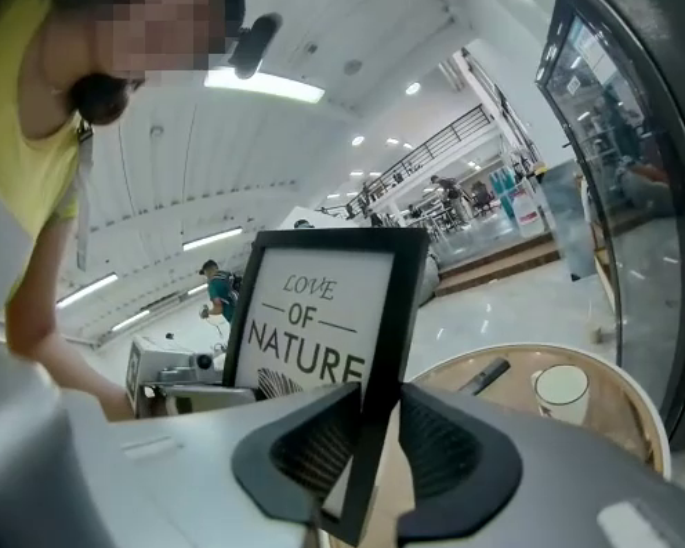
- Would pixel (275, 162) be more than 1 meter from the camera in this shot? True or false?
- true
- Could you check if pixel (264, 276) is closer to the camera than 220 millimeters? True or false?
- true
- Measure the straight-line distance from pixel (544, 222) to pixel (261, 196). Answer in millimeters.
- about 4297 millimeters
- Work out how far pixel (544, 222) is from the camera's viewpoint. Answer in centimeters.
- about 159.0 centimeters
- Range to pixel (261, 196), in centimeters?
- about 369.0 centimeters
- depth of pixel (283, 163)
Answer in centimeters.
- about 328.7 centimeters
